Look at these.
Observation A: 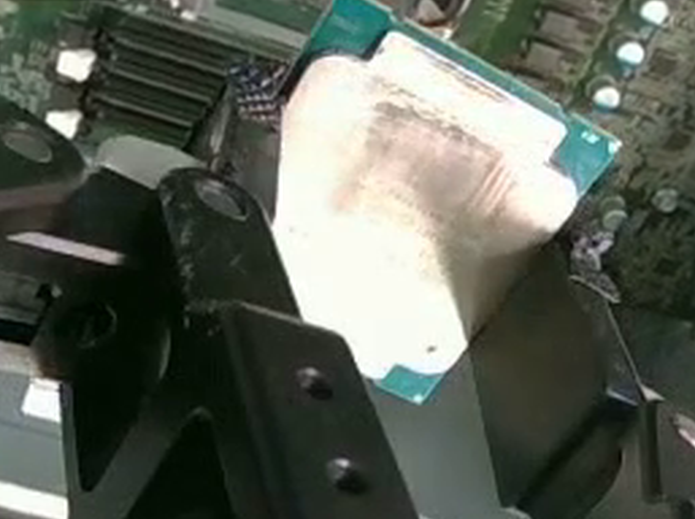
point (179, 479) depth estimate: 87 mm
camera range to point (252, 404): 81 mm
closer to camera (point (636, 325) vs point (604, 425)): Point (604, 425)
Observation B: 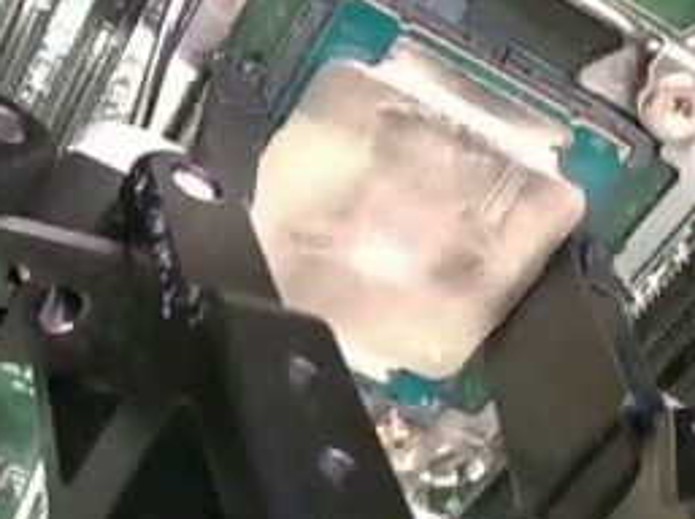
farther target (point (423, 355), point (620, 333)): Point (423, 355)
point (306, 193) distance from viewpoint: 147 mm
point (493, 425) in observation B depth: 177 mm
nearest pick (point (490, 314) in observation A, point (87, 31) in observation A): Point (490, 314) in observation A
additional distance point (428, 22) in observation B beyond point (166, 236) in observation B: 36 mm
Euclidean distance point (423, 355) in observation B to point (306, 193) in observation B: 31 mm
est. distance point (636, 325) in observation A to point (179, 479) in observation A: 298 mm
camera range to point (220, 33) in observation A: 316 mm
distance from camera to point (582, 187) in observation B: 149 mm
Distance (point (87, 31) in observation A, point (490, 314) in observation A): 192 mm
